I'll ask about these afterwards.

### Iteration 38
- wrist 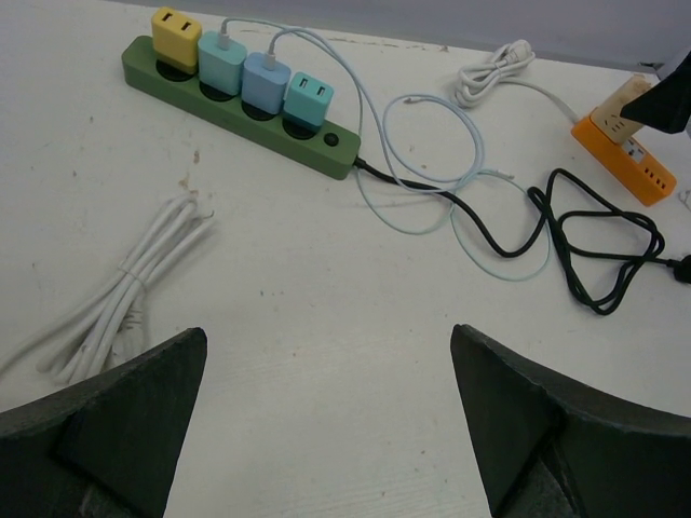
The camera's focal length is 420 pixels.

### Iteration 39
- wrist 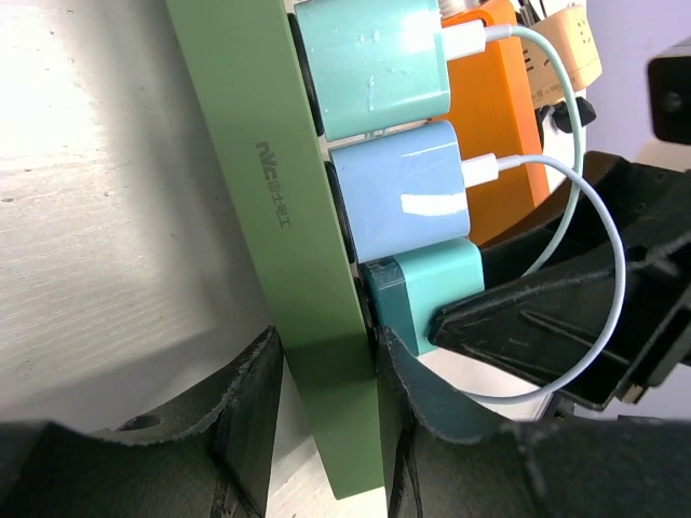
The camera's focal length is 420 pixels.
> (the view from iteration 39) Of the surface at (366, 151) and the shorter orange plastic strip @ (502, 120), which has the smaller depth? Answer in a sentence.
The surface at (366, 151) is closer to the camera.

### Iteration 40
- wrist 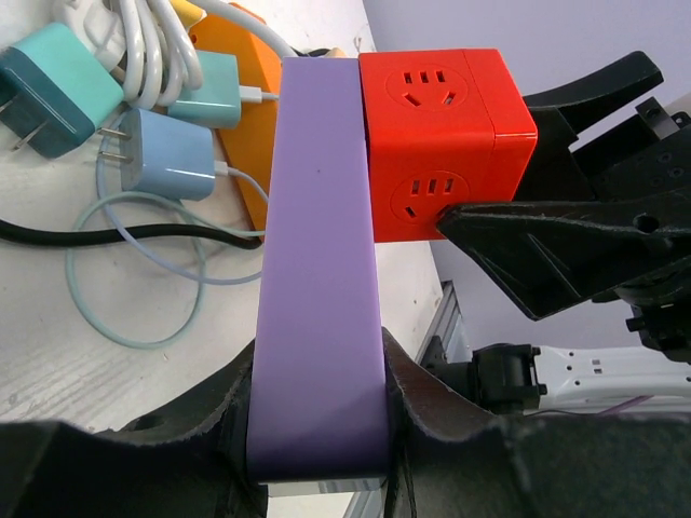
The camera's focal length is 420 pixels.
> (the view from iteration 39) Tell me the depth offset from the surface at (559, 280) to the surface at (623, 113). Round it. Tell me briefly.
Around 45 cm deeper.
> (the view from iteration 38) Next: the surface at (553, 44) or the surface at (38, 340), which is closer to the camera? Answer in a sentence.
The closer one is the surface at (38, 340).
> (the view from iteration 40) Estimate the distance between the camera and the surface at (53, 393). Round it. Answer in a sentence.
The camera is 18 cm from the surface at (53, 393).
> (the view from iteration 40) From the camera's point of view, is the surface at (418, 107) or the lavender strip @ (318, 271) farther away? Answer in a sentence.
The surface at (418, 107) is the more distant one.
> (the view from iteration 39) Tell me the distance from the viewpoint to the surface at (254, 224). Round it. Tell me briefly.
Roughly 12 cm.
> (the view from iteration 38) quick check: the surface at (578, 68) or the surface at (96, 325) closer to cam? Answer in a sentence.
The surface at (96, 325) is nearer.
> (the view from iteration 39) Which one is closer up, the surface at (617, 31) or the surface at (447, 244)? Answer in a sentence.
The surface at (447, 244) sits closer.
